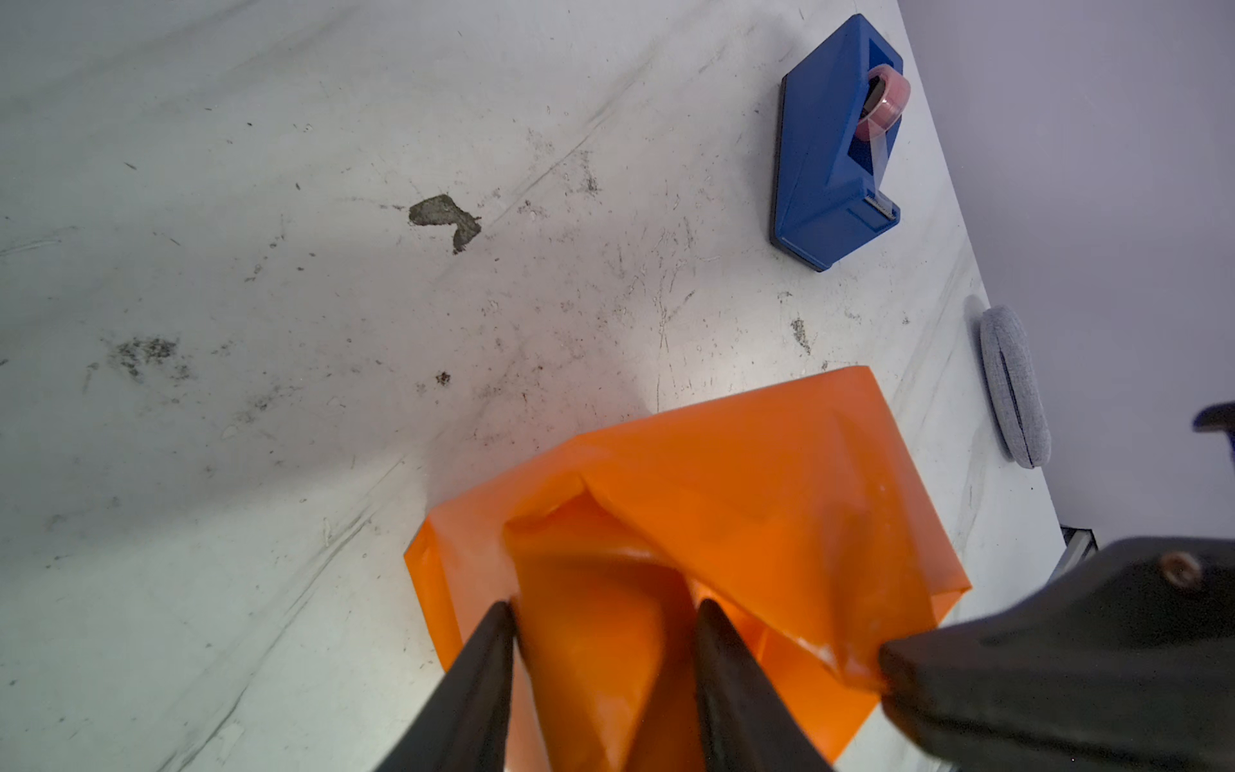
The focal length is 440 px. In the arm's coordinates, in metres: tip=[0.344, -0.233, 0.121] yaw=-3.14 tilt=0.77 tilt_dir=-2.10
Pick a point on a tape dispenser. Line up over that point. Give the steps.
Tape dispenser: pixel (832, 147)
Going straight down, the gripper lands at: (602, 632)
Error right in the image ≈ 0.213 m
Error up in the image ≈ 0.233 m
Image right, in the arm's axes = (cos(yaw), sin(yaw)) = (cos(-3.14), sin(-3.14)) = (-1.000, -0.002)
Image up, in the arm's axes = (-sin(yaw), cos(yaw)) = (0.002, -1.000)
Move = error right × image right + error up × image up = 0.213 × (-1.000, -0.002) + 0.233 × (0.002, -1.000) = (-0.213, -0.233) m
Goal = tip + move = (0.344, -0.233) + (-0.213, -0.233) = (0.131, -0.466) m
Length of the move = √((-0.213)² + (-0.233)²) = 0.316 m
Lined up to begin with (within 0.02 m)? 0.316 ≥ 0.02, so no
